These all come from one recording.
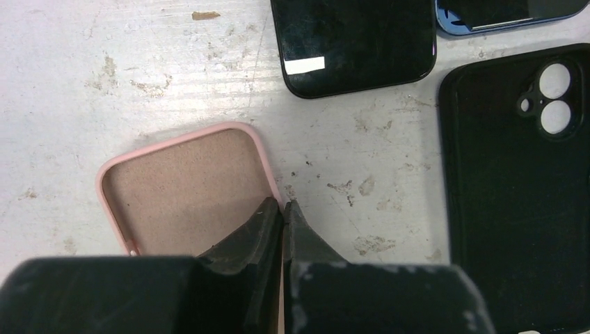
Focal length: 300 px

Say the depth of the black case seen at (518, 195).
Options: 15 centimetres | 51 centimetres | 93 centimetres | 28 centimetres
15 centimetres
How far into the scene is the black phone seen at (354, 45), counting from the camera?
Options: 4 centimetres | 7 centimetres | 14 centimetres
14 centimetres
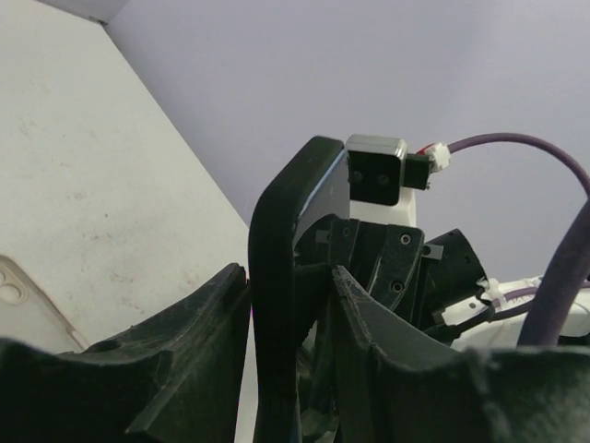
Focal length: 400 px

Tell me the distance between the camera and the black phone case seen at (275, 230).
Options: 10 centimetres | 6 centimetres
10 centimetres
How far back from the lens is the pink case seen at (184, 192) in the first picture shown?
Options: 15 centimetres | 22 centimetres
15 centimetres
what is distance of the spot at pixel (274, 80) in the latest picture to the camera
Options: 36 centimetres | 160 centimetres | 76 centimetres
76 centimetres
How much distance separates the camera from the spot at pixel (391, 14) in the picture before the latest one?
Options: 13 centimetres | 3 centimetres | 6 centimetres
13 centimetres
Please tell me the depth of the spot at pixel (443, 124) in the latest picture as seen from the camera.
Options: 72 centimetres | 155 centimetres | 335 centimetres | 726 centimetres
72 centimetres
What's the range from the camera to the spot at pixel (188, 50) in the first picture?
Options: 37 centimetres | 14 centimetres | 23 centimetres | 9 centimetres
14 centimetres
